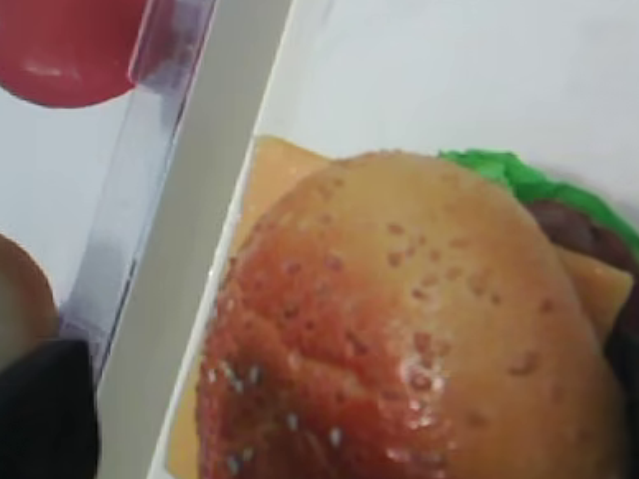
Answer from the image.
- hand lateral shift for the bun at (412, 463) (cm; use signs: + is right): 0.7
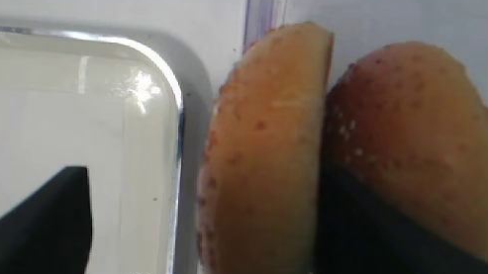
- hand lateral shift for the bun at (257, 182) (cm; positive means right): 1.2
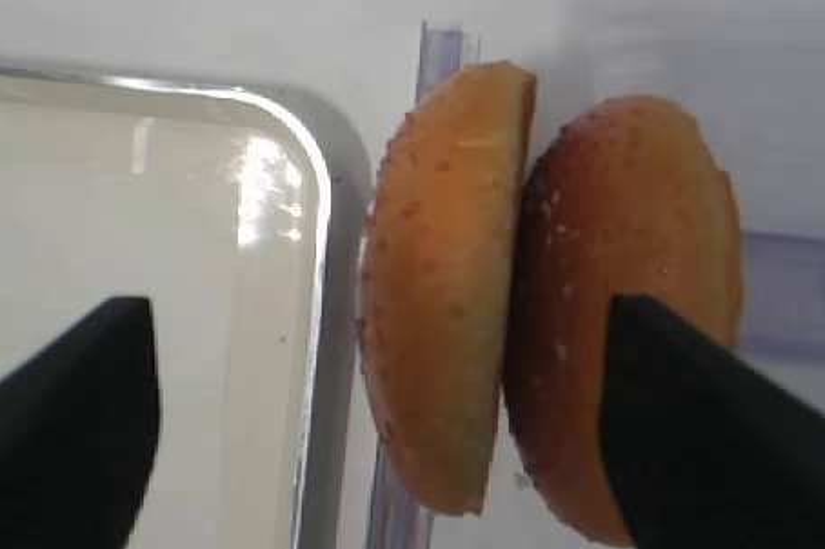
- hand lateral shift for the bun at (438, 240) (cm; count right as positive): 1.0
